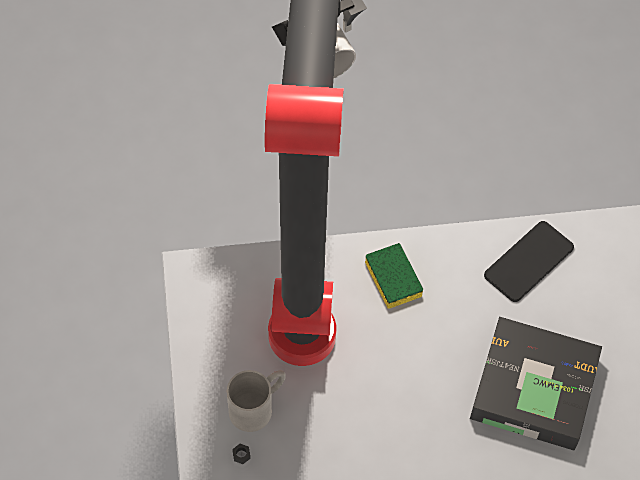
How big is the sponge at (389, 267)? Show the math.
Real size ≈ 10.1 cm
Edges: (380, 249), (406, 301)
Size in pixels = sqrt((406 - 380)^2 + (301 - 249)^2) = 58 px
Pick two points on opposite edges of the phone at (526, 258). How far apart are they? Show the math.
Real size ≈ 7.3 cm
Edges: (514, 245), (543, 276)
Size in pixels = sqrt((543 - 514)^2 + (276 - 245)^2) = 42 px
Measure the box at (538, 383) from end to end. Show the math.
Real size ≈ 16.9 cm
Edges: (484, 368), (589, 398)
Size in pixels = sqrt((589 - 484)^2 + (398 - 368)^2) = 109 px
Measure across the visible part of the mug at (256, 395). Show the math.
Real size ≈ 9.4 cm
Edges: (256, 371), (256, 430)
Size in pixels = 430 - 371 = 59 px
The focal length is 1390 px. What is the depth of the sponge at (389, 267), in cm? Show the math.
Depth = focal length * real size / size in pixels = 1390 * 10.1 / 58 = 242.1 cm
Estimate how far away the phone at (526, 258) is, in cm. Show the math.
Depth = focal length * real size / size in pixels = 1390 * 7.3 / 42 = 241.6 cm
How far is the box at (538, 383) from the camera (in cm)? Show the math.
Depth = focal length * real size / size in pixels = 1390 * 16.9 / 109 = 215.5 cm
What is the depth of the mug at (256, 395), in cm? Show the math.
Depth = focal length * real size / size in pixels = 1390 * 9.4 / 59 = 221.5 cm
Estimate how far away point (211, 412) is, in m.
2.181
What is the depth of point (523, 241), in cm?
234.0
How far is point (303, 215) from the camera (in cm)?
184.0
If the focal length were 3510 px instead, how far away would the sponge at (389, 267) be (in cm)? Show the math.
Depth = focal length * real size / size in pixels = 3510 * 10.1 / 58 = 611.2 cm
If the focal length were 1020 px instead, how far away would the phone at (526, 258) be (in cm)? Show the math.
Depth = focal length * real size / size in pixels = 1020 * 7.3 / 42 = 177.3 cm
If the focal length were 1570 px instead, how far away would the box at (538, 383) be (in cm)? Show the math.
Depth = focal length * real size / size in pixels = 1570 * 16.9 / 109 = 243.4 cm
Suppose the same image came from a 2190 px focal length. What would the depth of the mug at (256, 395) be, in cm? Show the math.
Depth = focal length * real size / size in pixels = 2190 * 9.4 / 59 = 348.9 cm
